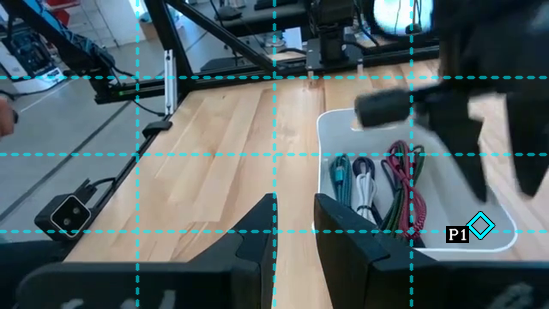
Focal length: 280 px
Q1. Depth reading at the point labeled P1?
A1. 22.5 centimetres

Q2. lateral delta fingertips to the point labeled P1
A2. Right 16.1 centimetres

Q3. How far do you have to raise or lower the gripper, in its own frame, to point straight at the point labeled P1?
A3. Down 7.7 centimetres

